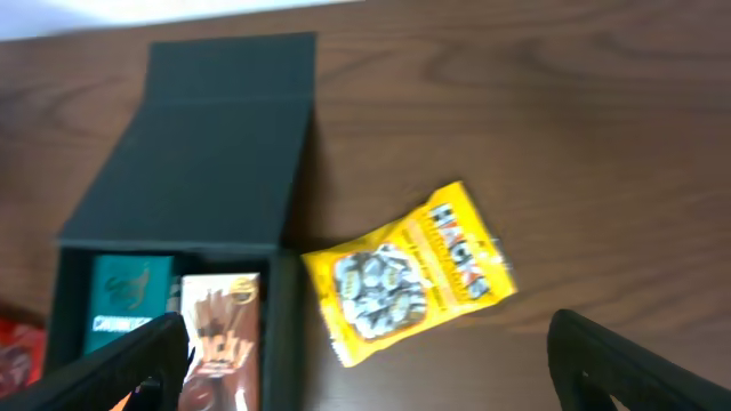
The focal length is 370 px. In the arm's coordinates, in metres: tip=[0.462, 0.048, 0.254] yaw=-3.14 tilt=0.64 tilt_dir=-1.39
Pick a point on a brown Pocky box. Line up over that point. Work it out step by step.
Brown Pocky box: pixel (219, 298)
Spot straight below the gripper: (398, 296)
Error right in the picture: about -0.165 m
Error up in the picture: about -0.005 m
Picture right, in the arm's axes = (cos(yaw), sin(yaw)) = (cos(-3.14), sin(-3.14)) = (-1.000, -0.002)
Picture up, in the arm's axes = (-sin(yaw), cos(yaw)) = (0.002, -1.000)
Move = error right * picture right + error up * picture up = -0.165 * (-1.000, -0.002) + (-0.005) * (0.002, -1.000) = (0.165, 0.005) m
New position = tip + move = (0.462, 0.048) + (0.165, 0.005) = (0.627, 0.053) m
Distance to move = sqrt(0.165^2 + 0.005^2) = 0.165 m
Lined up already (within 0.02 m)? 0.165 >= 0.02, so no
